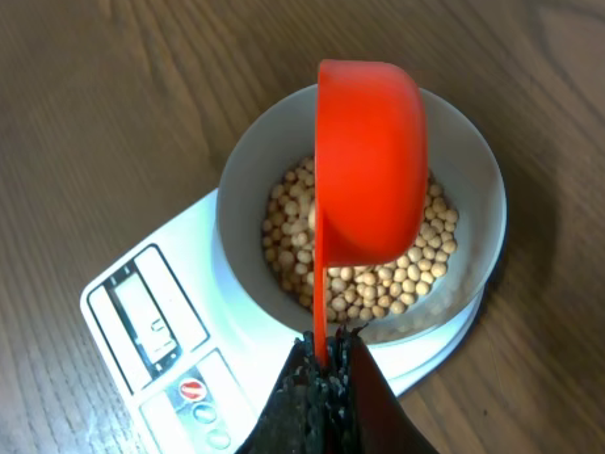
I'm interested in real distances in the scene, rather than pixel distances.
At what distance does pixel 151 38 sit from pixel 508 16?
10.33 inches

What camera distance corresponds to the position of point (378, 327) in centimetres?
18.6

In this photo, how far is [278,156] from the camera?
215 millimetres

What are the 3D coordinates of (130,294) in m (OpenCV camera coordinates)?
(-0.100, 0.039, 0.251)

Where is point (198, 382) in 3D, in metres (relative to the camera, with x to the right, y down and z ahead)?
(-0.055, 0.083, 0.228)

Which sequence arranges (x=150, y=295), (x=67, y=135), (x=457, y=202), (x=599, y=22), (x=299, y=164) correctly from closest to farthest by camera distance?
(x=457, y=202) → (x=299, y=164) → (x=150, y=295) → (x=599, y=22) → (x=67, y=135)

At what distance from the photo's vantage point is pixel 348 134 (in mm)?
102

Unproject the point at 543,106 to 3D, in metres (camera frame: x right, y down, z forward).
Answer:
(0.153, -0.076, 0.262)

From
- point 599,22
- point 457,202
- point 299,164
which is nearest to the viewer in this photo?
point 457,202

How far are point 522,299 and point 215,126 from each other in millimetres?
222

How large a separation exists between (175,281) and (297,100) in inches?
4.85

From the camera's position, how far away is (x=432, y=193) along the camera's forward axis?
207 millimetres

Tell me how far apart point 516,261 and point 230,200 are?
0.537ft

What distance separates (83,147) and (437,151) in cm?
24.8

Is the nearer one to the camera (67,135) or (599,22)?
(599,22)

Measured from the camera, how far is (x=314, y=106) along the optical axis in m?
0.200

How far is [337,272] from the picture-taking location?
20.1cm

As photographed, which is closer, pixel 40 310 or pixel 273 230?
pixel 273 230

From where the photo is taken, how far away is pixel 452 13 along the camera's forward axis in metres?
0.293

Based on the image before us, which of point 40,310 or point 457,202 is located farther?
point 40,310

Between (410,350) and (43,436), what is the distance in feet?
0.715

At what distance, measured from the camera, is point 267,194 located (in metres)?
0.218

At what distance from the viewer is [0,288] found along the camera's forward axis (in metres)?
0.286
